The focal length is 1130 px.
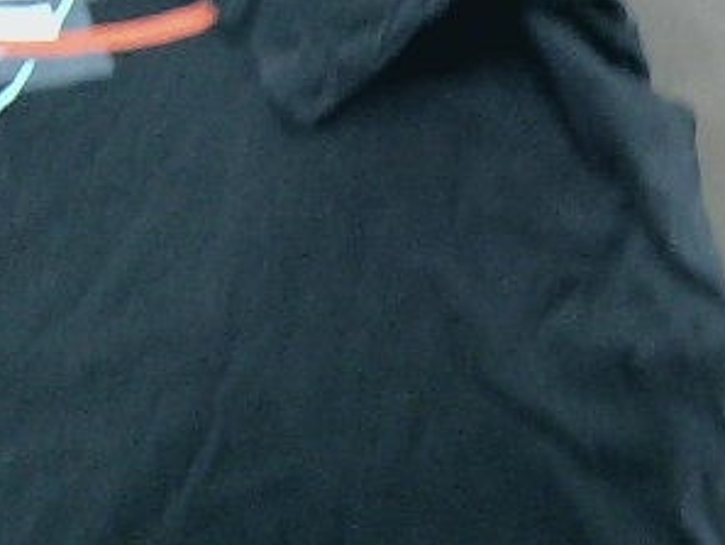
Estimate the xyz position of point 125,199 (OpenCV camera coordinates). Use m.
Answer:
(-0.082, -0.026, 0.400)

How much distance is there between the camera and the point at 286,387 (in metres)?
0.379

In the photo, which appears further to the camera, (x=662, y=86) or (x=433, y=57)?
(x=433, y=57)

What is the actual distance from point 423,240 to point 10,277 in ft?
0.497

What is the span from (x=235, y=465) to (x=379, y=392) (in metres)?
0.055

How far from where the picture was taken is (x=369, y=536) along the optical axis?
367 millimetres

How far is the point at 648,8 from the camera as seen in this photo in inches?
13.42

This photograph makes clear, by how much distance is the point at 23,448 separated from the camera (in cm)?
40.7

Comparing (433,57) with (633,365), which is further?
(433,57)

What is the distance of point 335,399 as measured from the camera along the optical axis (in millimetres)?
374

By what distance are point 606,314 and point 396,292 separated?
0.069 m

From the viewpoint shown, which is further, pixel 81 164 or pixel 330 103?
pixel 81 164

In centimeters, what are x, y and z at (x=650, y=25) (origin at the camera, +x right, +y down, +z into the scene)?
(8.9, -7.7, 34.1)

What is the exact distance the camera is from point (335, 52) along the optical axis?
1.237 feet

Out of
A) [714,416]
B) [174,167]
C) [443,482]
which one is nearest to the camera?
[714,416]

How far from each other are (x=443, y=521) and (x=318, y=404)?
2.17 inches

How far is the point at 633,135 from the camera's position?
33.9 cm

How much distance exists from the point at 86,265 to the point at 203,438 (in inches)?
2.93

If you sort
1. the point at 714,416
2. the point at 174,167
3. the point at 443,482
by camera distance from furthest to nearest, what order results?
1. the point at 174,167
2. the point at 443,482
3. the point at 714,416

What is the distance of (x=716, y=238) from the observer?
1.099 feet

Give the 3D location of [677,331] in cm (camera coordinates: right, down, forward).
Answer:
(9.5, 1.8, 33.5)

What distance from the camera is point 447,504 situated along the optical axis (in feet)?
1.181

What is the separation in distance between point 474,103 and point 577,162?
0.128 feet
